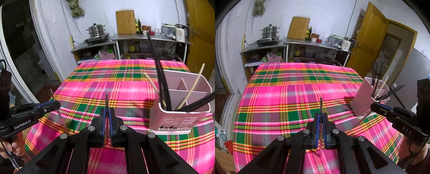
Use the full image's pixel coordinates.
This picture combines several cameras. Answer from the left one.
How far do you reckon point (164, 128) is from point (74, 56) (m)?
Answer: ~1.530 m
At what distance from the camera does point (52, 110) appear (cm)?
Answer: ~15.0 cm
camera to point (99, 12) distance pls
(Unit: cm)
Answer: ~116.3 cm
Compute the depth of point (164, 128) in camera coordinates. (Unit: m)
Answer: ~0.175 m
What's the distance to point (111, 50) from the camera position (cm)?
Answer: ~120.2 cm
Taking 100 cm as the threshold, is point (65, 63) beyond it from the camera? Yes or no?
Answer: yes
